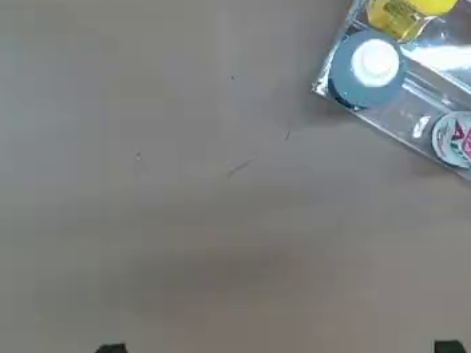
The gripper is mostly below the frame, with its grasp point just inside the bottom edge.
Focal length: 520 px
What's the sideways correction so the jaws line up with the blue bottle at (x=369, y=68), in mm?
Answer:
53 millimeters to the right
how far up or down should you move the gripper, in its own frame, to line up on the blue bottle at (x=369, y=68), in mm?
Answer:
101 millimeters up
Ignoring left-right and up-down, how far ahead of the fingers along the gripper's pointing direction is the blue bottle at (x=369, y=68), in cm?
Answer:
28.8 centimeters
